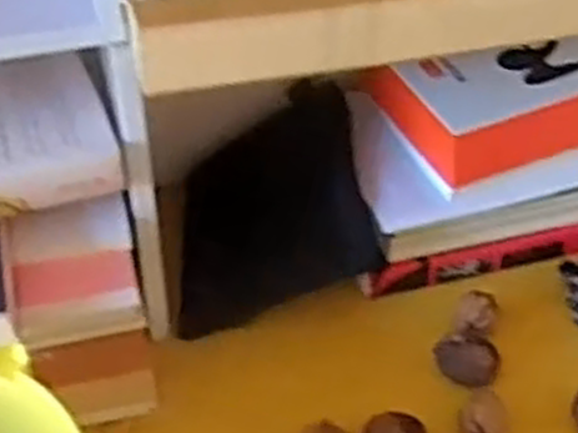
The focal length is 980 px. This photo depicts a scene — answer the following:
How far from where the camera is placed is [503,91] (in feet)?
2.04

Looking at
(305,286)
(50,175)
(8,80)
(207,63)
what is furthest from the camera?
(305,286)

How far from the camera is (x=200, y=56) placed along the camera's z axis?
461mm

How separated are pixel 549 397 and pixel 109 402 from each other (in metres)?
0.27

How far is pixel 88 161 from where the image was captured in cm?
53.1

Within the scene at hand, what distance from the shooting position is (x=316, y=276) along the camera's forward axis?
2.142 ft

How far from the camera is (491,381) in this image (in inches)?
23.37

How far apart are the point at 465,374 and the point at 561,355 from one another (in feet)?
0.23

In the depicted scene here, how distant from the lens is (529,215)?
672mm

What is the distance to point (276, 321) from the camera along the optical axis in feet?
2.10

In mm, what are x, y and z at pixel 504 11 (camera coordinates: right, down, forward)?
(112, -106, 505)

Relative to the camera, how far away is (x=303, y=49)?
46.8 centimetres

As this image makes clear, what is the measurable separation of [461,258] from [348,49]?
0.751 ft

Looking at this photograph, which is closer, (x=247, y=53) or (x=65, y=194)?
(x=247, y=53)

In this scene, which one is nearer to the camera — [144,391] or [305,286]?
[144,391]

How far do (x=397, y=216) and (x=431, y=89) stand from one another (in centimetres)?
8.7

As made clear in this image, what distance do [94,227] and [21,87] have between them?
0.09 metres

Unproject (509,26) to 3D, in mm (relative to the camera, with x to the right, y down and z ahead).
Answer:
(116, -100, 513)

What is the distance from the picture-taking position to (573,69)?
62.6 cm

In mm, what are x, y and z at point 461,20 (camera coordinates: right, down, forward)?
(88, -100, 502)

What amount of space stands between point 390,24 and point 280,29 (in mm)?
60

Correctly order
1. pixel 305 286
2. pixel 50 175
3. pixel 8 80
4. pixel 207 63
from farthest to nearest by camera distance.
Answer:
pixel 305 286
pixel 8 80
pixel 50 175
pixel 207 63
